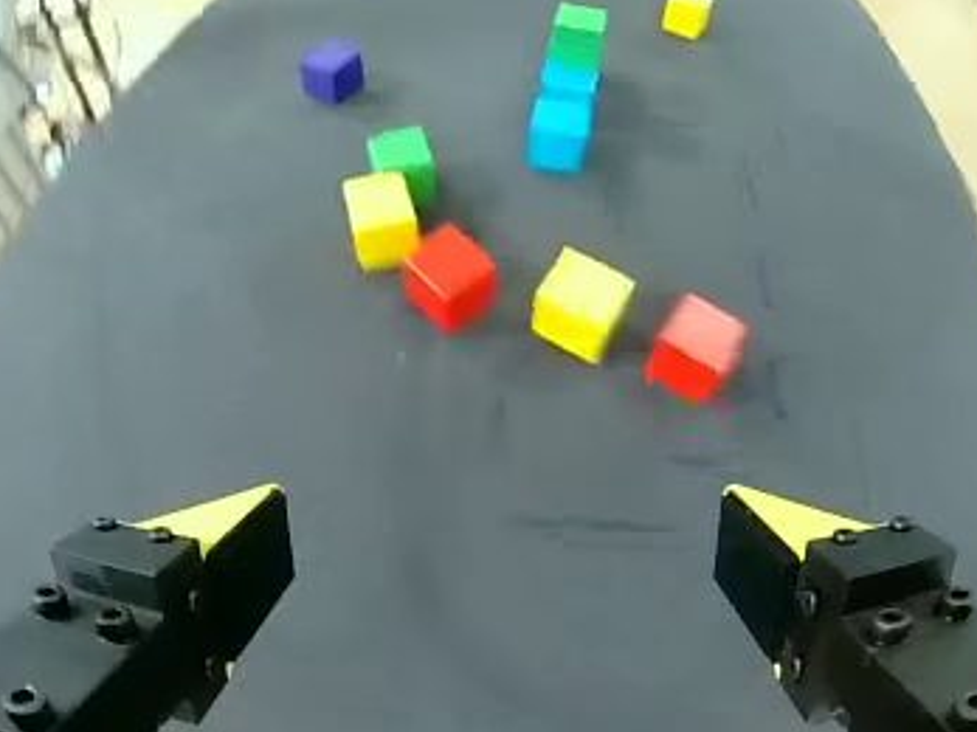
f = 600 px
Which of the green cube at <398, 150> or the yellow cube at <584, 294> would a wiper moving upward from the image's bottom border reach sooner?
the yellow cube
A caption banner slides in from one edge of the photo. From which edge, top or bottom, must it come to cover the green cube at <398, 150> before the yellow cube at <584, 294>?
top
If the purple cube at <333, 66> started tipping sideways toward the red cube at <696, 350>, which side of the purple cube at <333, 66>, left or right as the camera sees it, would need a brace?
right
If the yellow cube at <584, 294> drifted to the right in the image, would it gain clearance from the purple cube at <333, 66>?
yes
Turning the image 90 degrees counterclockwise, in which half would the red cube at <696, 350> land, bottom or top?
top
